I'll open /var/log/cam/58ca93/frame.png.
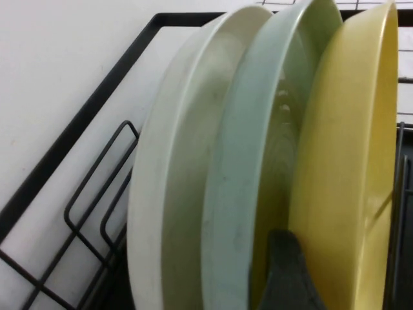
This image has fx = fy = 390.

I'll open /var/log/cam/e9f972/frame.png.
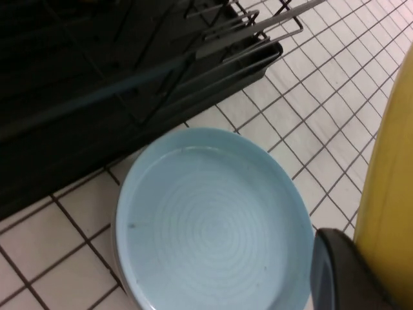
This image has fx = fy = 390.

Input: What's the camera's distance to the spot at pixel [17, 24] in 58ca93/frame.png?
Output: 21.9 cm.
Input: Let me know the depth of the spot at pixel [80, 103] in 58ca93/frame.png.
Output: 27.3 cm.
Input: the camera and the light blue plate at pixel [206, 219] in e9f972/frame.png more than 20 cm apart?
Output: Yes.
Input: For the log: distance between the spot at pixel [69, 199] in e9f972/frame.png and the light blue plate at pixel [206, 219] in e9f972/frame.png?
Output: 11.1 cm.
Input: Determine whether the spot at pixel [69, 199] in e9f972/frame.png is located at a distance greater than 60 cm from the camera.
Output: No.
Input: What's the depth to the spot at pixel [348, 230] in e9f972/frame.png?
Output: 42.9 cm.
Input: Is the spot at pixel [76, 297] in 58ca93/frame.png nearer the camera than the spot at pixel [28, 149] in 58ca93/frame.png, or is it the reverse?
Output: The spot at pixel [28, 149] in 58ca93/frame.png.
